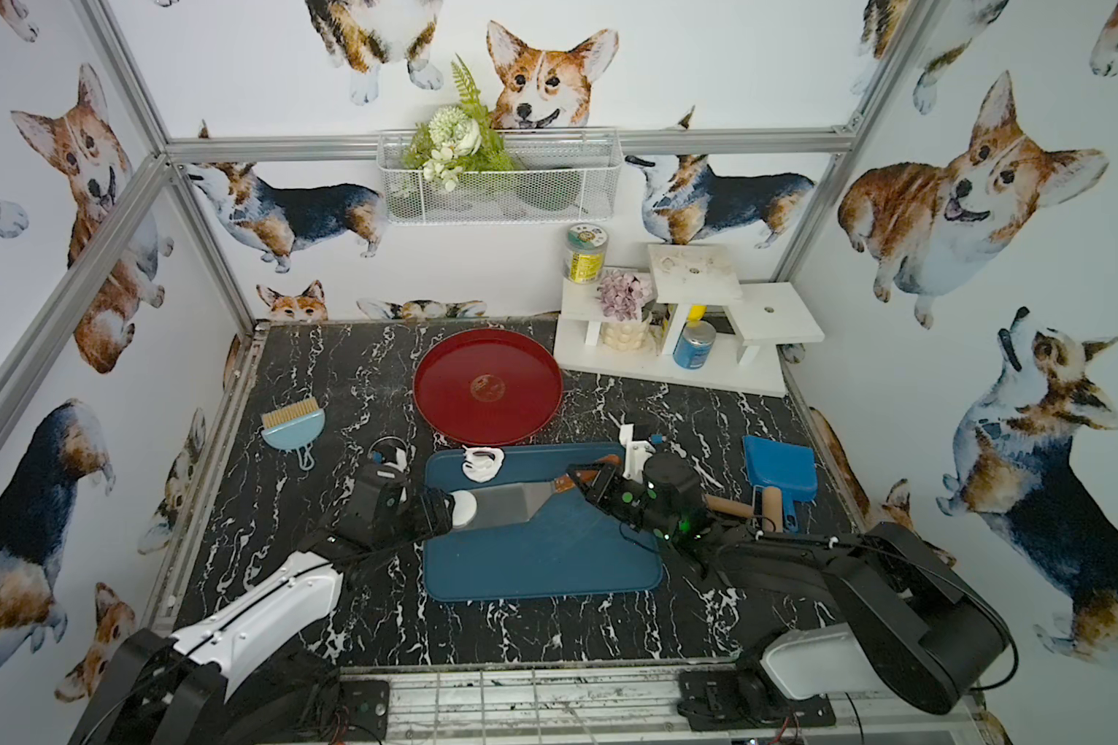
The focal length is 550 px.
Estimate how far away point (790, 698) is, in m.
0.631
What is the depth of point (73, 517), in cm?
72.4
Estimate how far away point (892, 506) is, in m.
0.909
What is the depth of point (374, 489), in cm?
66.3
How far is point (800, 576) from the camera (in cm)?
54.0
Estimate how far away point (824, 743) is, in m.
0.728
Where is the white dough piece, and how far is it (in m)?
(481, 464), 0.986 m
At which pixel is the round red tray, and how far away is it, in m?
(487, 386), 1.119 m
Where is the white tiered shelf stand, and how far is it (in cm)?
(690, 319), 108.7 cm
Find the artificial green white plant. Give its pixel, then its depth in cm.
(455, 139), 80.7 cm
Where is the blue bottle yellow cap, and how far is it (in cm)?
(694, 344), 107.8 cm
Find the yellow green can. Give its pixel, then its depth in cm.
(585, 245), 103.1 cm
